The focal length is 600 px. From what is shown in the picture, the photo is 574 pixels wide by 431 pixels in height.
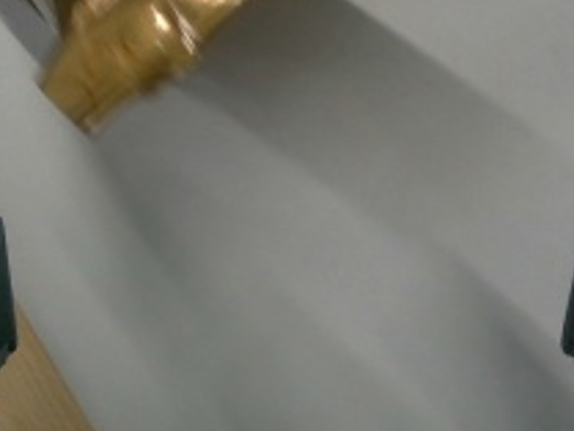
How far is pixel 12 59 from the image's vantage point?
171mm

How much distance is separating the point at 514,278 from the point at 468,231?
13 mm

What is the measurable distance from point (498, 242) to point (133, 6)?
0.301ft

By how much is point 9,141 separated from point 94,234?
0.041m

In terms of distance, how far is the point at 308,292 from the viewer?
133 mm

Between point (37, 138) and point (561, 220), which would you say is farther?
point (37, 138)

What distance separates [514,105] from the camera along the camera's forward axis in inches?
5.61

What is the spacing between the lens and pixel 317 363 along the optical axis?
12.7cm

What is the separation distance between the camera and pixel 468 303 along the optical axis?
12.7 centimetres

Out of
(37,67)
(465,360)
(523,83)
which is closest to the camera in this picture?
(465,360)

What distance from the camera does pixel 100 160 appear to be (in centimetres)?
15.3

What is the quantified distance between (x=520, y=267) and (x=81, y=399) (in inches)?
3.89

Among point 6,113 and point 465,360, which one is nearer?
point 465,360

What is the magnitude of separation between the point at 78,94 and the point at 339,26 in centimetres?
9.9

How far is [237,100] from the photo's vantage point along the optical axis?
0.506ft

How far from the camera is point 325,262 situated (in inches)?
5.30

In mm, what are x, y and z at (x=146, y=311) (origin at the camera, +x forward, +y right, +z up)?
(136, -33, -22)

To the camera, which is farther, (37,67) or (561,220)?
(37,67)

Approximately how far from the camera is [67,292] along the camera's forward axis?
0.140 meters

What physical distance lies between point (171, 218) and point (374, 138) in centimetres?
5.2

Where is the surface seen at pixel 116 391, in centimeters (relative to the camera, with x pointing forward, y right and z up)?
(13.0, -3.8, -3.9)

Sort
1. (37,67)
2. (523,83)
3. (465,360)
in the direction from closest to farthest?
(465,360) → (523,83) → (37,67)

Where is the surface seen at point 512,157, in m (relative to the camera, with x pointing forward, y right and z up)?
(0.138, 0.050, 0.013)
